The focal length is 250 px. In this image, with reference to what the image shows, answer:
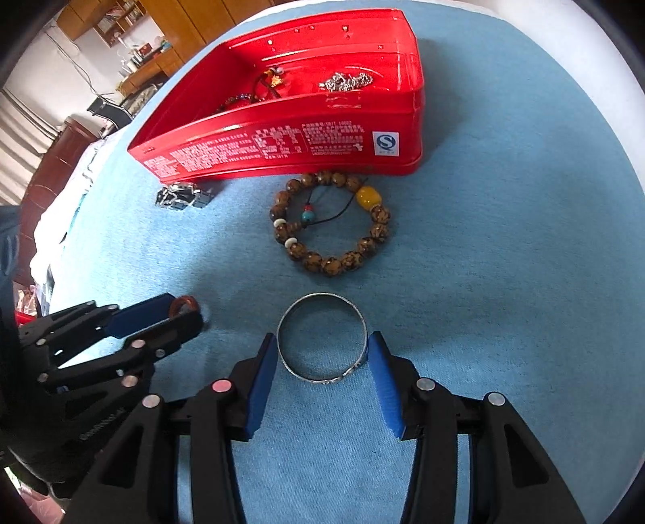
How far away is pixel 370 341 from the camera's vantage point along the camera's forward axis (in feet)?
0.365

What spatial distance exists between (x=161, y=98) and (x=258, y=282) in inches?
21.80

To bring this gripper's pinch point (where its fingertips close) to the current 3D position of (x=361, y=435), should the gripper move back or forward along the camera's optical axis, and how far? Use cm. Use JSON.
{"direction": "back", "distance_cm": 2.2}

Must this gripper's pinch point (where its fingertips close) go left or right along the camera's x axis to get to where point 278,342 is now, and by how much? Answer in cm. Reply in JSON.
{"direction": "left", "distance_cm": 2.5}

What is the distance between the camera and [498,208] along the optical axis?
0.413ft

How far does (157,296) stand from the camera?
141 mm

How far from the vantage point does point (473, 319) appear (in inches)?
4.41

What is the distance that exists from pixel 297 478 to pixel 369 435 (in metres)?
0.050

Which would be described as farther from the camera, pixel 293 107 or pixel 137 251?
pixel 137 251

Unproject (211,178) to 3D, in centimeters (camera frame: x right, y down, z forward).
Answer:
(-9.6, -8.2, 18.5)

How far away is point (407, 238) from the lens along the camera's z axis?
0.134m

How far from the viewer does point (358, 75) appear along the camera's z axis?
187 mm

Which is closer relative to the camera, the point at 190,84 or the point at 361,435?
the point at 361,435

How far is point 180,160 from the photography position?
163 mm

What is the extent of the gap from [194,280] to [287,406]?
0.108 m

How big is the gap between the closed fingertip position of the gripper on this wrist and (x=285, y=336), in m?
0.022

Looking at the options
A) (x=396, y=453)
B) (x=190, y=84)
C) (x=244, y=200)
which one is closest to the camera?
(x=396, y=453)

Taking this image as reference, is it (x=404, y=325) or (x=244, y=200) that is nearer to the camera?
(x=404, y=325)

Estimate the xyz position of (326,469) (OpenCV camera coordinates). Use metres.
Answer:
(0.002, 0.106, 0.103)

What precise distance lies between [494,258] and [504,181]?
0.210 feet

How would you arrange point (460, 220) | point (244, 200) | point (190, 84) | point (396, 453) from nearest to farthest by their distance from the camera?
1. point (396, 453)
2. point (460, 220)
3. point (244, 200)
4. point (190, 84)

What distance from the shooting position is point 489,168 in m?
0.135

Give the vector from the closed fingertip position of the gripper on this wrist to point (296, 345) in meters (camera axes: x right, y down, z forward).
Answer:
(-0.015, 0.002, 0.001)

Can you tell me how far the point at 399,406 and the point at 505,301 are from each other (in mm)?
92

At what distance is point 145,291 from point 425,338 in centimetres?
21.2

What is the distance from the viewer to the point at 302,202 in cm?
15.7

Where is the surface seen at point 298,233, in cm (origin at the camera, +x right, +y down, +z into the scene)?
(-1.5, -2.5, 15.1)
